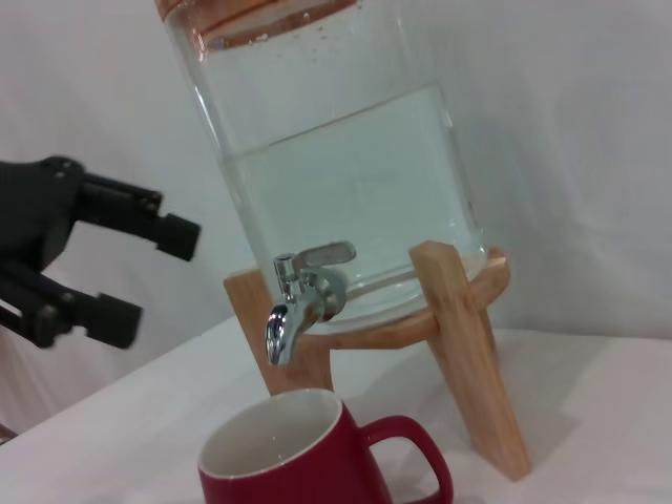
Prompt: Could you check which is nearer to the camera, the surface at <130, 169> or the surface at <327, 268>?
Response: The surface at <327, 268> is closer to the camera.

Prompt: Could you check which is nearer to the camera, the surface at <206, 47> or the surface at <351, 252>?
Response: The surface at <351, 252> is closer to the camera.

Prompt: Could you check which is nearer to the camera, the surface at <215, 486> or the surface at <561, 317>?
Response: The surface at <215, 486> is closer to the camera.

Prompt: How far away does the surface at <628, 344> sit from the point where this was shot, in cm?
Response: Roughly 47.0 centimeters.

